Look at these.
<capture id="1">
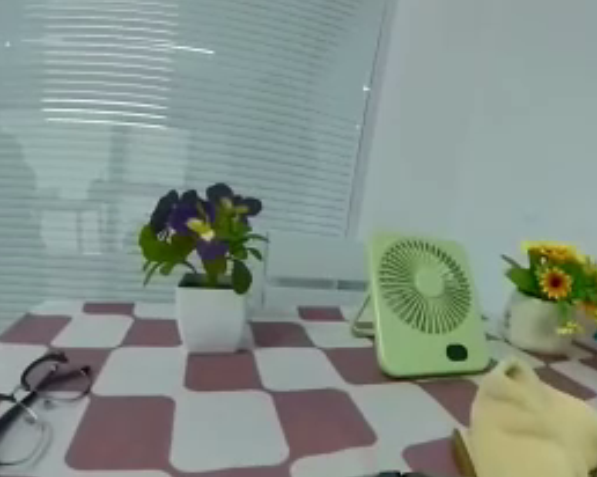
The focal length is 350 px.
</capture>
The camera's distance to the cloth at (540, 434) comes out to 117 mm.
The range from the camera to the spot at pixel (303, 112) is 855 mm.
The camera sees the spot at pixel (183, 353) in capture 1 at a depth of 337 mm.
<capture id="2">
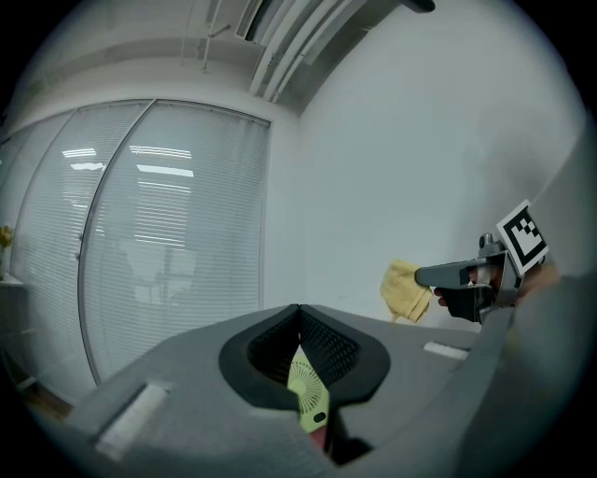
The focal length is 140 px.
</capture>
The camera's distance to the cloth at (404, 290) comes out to 177 mm.
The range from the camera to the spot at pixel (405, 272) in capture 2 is 185 mm.
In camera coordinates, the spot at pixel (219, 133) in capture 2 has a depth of 816 mm.
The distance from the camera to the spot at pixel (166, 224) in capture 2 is 567 mm.
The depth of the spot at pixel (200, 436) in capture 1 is 210 mm.
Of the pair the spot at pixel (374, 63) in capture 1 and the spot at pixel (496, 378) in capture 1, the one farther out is the spot at pixel (374, 63) in capture 1.
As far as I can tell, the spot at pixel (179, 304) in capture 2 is 517 mm from the camera.
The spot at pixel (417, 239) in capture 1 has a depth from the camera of 386 mm.
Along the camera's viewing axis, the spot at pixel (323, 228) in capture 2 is 763 mm out.
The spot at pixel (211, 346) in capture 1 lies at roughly 334 mm from the camera.
